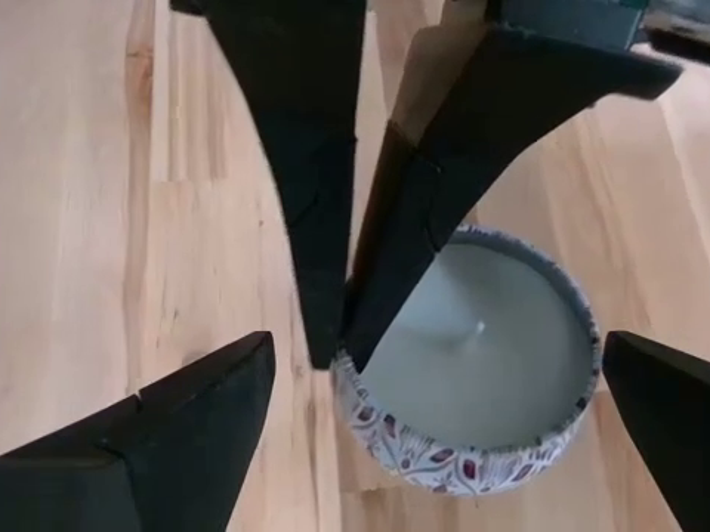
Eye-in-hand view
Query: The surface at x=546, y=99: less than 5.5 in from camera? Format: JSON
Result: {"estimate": true}
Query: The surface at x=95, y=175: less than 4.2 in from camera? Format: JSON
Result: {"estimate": false}
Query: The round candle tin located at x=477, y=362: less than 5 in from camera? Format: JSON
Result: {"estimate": true}
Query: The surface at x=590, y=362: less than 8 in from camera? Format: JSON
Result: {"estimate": true}
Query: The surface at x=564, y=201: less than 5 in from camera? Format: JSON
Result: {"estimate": false}
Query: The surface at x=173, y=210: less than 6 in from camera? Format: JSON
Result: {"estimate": false}
